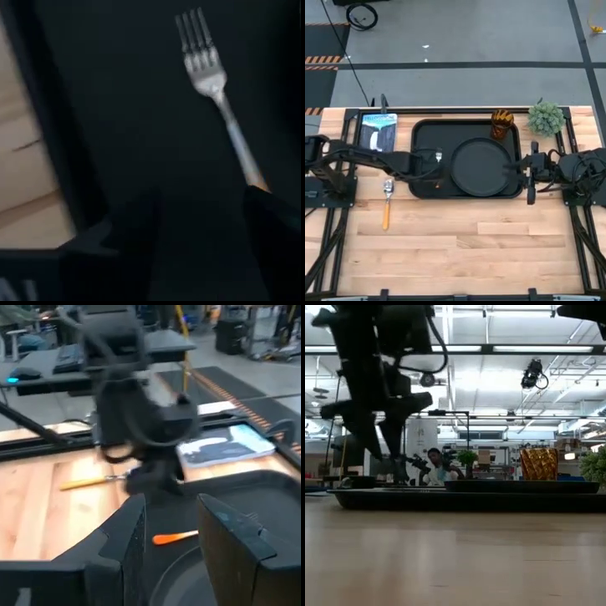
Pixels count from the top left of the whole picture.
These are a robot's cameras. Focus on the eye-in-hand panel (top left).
Operator: How far do you have to raise or lower the gripper, in its own frame, to point straight at the fork at pixel (206, 67)?
Robot: up 48 mm
Operator: Left/right offset of the fork at pixel (206, 67) with respect to the end effector?
Robot: right 7 mm
Operator: Along the approach direction, how far must the gripper still advance to reach the fork at pixel (206, 67)?
Robot: 98 mm
